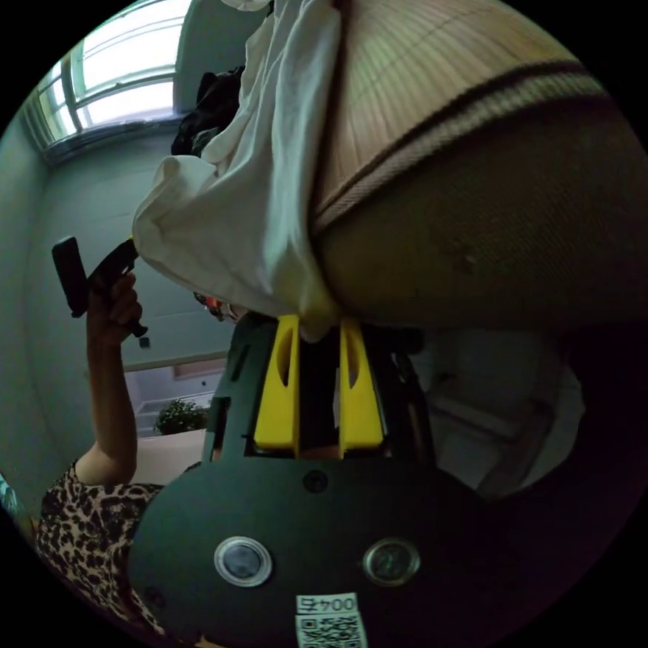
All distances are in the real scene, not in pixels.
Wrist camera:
- How far is point (138, 368) located from point (182, 434)?
- About 4.4 ft.
- Camera-wise, point (199, 356) or point (318, 471), which is closer?
- Point (318, 471).
- Tell me how far into the scene point (138, 368) sits, measured from the camera.
- About 6.2 ft.
- What's the spatial distance between point (176, 346) and point (343, 471)?
- About 8.9 ft.
- Camera distance of point (176, 346)?
- About 6.8 ft.
- Farther one, point (182, 434) or point (343, 471)?
- Point (182, 434).
- What distance is point (148, 307) from the camera at?
- About 6.2 ft.
